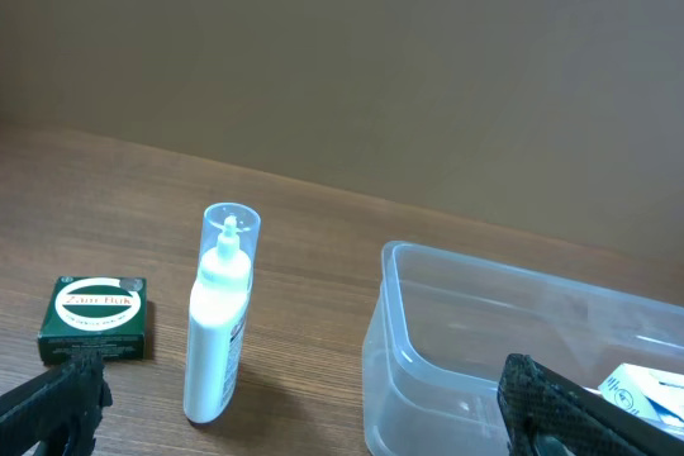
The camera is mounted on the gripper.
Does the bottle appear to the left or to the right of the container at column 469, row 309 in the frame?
Left

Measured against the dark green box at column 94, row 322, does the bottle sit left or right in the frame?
Right

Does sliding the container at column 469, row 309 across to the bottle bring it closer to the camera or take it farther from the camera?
Closer

